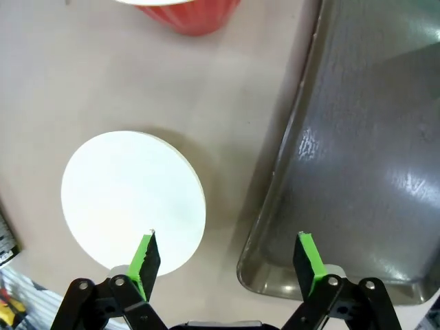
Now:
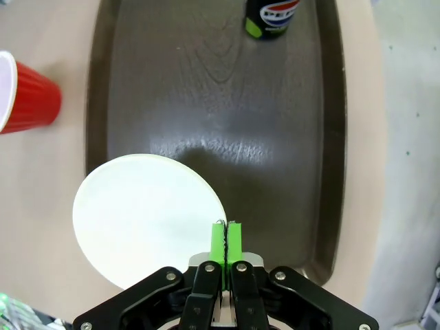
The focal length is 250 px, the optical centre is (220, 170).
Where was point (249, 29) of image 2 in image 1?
out of view
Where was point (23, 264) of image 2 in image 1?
[57, 237]
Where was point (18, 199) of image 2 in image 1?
[80, 139]
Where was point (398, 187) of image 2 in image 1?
hidden
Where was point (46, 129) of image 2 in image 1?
[188, 40]
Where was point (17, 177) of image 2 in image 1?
[92, 101]
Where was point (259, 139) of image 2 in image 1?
out of view
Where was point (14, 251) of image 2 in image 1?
[44, 216]
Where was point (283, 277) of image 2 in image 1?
on the gripper
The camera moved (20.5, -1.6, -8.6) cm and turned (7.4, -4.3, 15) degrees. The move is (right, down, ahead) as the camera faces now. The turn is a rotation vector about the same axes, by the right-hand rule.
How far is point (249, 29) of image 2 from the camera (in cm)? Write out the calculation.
Match in image 1: out of view, so can't triangulate
Depth by eye: about 23.9 cm
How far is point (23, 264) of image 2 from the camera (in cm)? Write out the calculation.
Match in image 1: (57, 237)
Lens distortion: too large to triangulate
Depth by eye: about 31.1 cm
